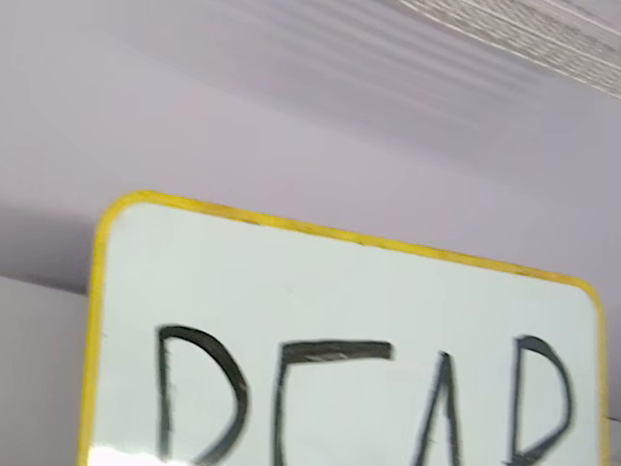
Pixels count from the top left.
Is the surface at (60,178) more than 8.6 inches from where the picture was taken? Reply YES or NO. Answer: YES
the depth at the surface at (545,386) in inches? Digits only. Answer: 17.6
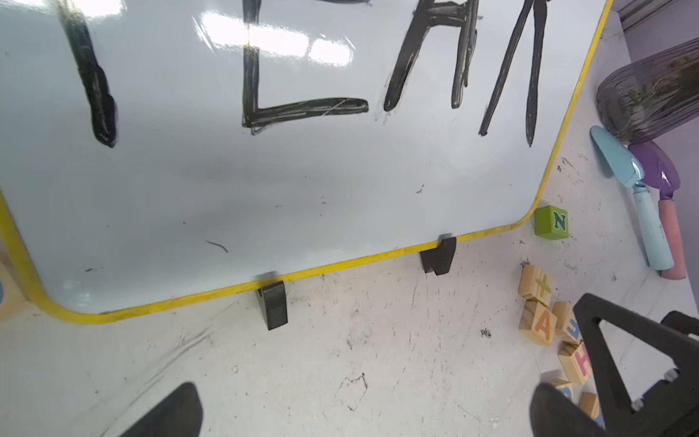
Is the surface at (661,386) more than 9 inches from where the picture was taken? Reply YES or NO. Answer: NO
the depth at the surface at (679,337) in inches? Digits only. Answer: 5.6
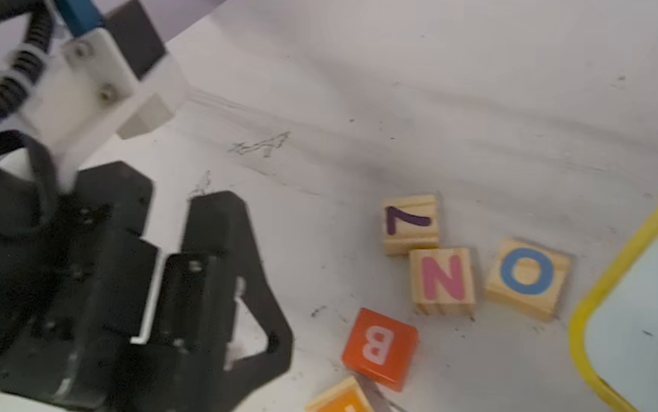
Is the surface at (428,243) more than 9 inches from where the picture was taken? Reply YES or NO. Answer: YES
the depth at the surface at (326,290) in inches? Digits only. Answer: 12.2
